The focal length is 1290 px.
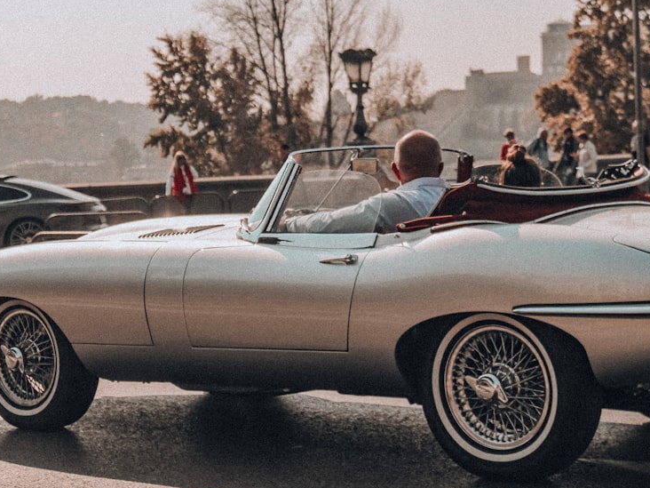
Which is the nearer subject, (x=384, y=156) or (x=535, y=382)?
(x=535, y=382)

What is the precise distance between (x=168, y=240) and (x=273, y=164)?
5498 centimetres

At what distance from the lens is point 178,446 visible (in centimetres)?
593

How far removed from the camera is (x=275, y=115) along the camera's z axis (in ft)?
196

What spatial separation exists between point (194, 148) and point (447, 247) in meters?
55.9

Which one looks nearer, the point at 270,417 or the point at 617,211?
the point at 617,211

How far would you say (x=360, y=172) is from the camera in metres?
5.93

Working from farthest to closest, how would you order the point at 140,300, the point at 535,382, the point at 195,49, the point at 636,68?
the point at 195,49
the point at 636,68
the point at 140,300
the point at 535,382

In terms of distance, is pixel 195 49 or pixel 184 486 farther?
pixel 195 49

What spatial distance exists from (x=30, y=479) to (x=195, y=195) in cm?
1668

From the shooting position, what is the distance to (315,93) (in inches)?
2314

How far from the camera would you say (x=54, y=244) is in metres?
6.49

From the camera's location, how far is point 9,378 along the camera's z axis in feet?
21.2

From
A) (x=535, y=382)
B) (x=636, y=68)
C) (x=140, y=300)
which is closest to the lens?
(x=535, y=382)

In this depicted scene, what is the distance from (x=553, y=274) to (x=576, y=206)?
2.12 ft

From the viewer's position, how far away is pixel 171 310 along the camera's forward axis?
577 cm

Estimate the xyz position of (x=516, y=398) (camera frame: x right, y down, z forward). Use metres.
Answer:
(0.72, 0.58, 4.85)

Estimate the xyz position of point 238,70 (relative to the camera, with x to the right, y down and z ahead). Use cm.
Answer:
(-384, -768, 5745)

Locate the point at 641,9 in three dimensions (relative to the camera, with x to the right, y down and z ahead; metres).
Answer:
(12.05, -8.92, 49.13)

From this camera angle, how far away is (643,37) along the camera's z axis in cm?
5090

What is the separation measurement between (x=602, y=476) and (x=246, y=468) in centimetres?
147

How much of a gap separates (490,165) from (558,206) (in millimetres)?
1635

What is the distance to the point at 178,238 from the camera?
20.1 feet
